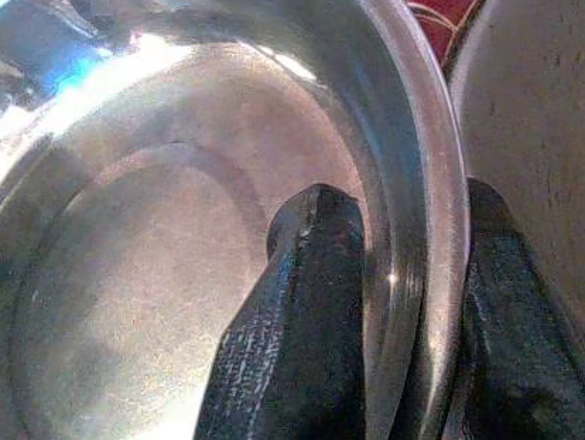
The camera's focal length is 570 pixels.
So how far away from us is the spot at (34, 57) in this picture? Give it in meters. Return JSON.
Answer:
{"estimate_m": 0.160}
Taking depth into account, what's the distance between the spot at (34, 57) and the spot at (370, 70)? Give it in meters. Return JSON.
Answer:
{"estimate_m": 0.107}
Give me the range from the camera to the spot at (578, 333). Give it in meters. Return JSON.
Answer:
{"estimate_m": 0.061}
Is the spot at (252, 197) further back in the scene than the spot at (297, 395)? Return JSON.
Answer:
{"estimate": true}
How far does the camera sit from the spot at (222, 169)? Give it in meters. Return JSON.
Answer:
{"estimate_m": 0.143}
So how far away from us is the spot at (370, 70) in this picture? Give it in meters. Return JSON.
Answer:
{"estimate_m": 0.097}
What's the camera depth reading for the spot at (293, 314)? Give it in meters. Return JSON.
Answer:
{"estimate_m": 0.066}
